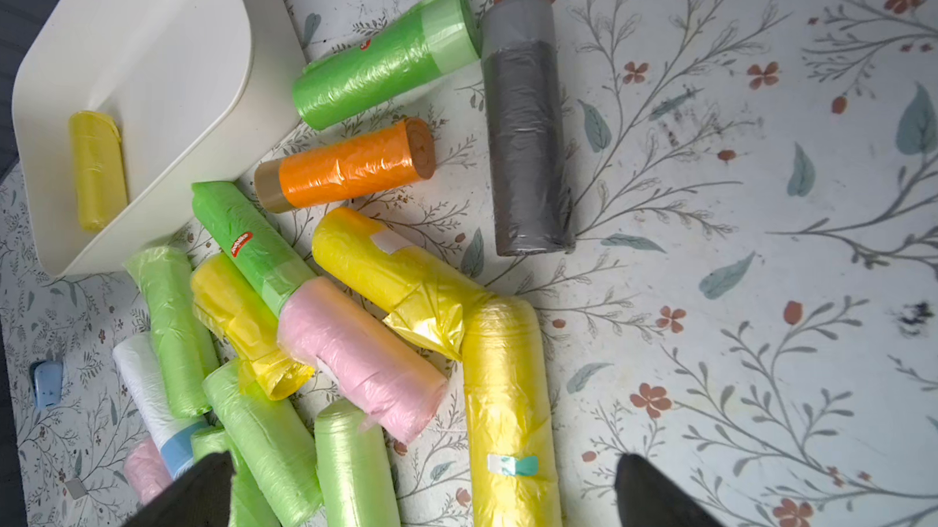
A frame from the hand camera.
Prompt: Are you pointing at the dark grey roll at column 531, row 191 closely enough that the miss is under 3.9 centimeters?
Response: nope

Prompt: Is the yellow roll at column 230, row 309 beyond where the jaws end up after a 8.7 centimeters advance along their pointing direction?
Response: yep

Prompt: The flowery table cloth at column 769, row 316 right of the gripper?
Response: yep

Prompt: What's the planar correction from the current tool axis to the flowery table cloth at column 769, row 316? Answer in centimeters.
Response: right by 18.3 centimeters, down by 3.3 centimeters

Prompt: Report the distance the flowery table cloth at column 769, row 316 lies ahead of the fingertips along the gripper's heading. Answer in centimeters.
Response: 11.2 centimeters

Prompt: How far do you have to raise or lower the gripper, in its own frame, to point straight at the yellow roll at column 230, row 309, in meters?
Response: down by 0.095 meters

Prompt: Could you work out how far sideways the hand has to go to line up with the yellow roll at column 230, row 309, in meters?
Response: left by 0.167 meters

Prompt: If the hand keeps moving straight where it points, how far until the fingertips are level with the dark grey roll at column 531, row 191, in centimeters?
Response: 15.7 centimeters

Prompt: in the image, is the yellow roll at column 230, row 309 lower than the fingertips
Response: nope

